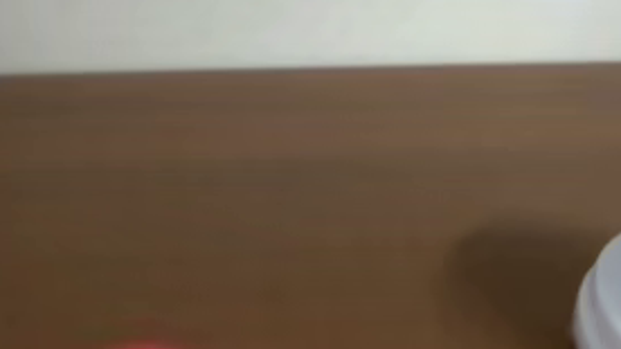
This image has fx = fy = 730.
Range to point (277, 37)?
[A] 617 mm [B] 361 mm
A
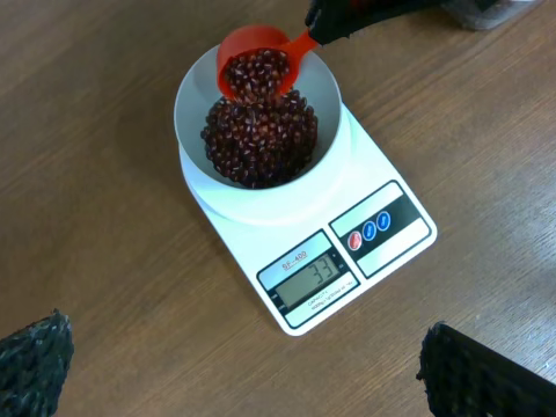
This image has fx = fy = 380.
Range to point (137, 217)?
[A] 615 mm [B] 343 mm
B
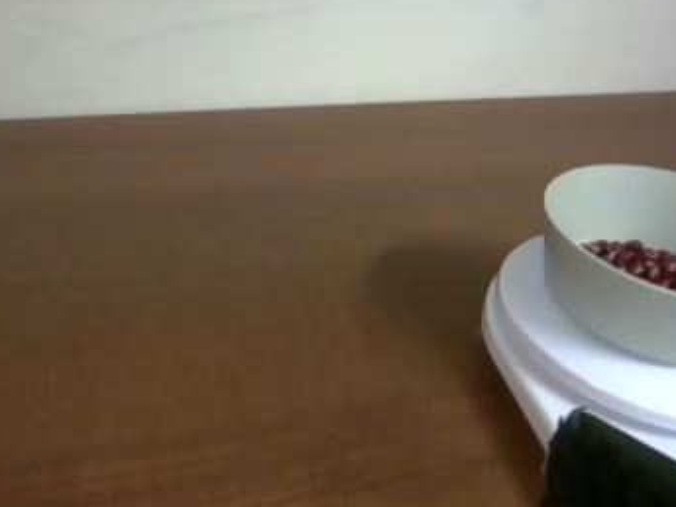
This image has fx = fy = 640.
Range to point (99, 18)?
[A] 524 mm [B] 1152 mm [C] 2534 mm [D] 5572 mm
A
